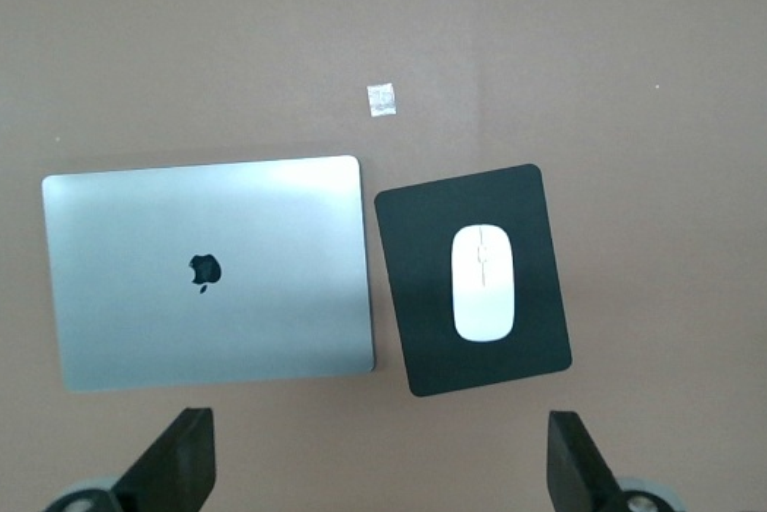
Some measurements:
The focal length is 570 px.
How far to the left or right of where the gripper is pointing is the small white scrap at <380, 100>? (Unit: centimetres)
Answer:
left 2.6
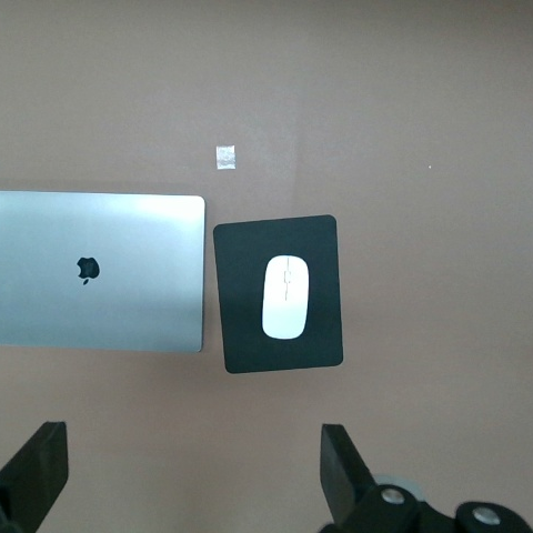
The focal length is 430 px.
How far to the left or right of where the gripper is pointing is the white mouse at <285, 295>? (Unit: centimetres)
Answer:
right 9.6
